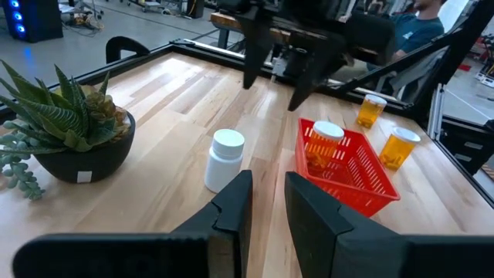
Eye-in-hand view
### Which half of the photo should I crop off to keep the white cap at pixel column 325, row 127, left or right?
Left.

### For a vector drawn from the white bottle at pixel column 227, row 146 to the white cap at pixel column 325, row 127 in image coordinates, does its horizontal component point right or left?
Right.

